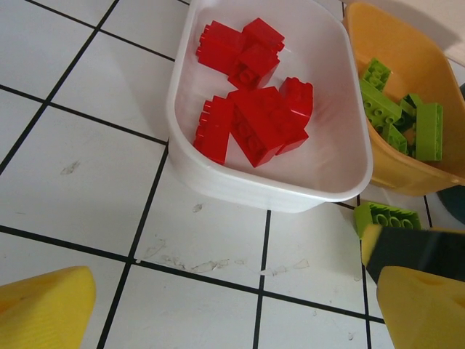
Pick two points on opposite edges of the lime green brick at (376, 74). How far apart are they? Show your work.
Real size ≈ 3.1 cm
Edges: (367, 67), (386, 81)
Size in the image = √((386 - 367)² + (81 - 67)²) = 24 px
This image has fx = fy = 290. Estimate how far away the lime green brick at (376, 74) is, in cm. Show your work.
Depth = focal length · real size / size in the image = 290 · 3.1 / 24 = 37.5 cm
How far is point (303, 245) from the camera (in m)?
0.25
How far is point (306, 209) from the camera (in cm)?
24.2
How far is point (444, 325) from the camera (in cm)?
6.7
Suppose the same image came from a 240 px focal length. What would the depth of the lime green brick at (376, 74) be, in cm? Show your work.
Depth = focal length · real size / size in the image = 240 · 3.1 / 24 = 31.0 cm
